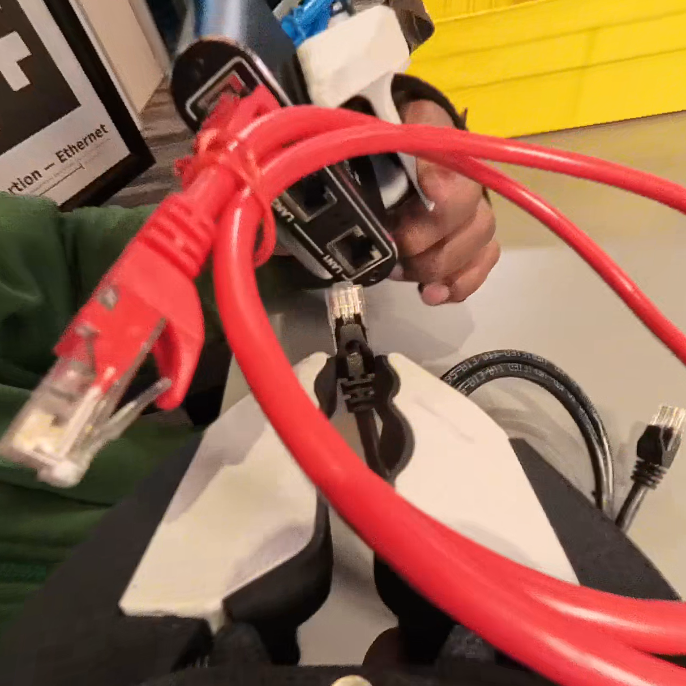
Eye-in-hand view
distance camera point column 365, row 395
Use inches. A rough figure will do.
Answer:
It's 5 in away.
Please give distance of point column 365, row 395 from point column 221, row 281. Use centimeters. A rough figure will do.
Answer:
Around 7 cm.
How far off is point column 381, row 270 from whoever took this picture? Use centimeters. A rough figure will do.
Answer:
It's roughly 14 cm from the lens.
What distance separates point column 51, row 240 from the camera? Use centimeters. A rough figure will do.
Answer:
Looks like 35 cm.
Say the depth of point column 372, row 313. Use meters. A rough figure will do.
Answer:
Around 0.33 m.
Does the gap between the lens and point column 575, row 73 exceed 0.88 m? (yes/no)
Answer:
No
